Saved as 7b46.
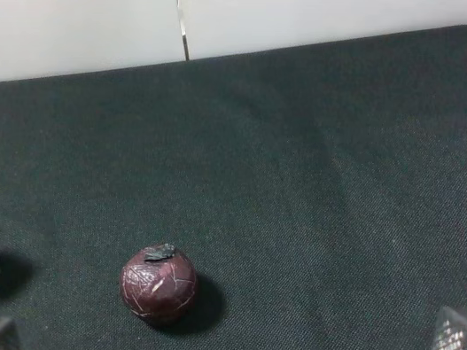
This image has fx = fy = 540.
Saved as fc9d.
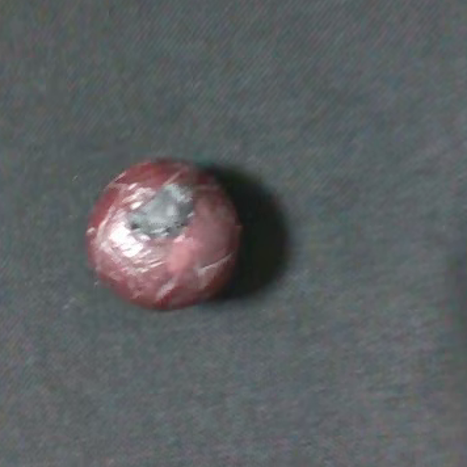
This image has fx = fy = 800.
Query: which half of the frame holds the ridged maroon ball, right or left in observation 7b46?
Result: Left.
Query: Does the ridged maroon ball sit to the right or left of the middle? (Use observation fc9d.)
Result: Left.
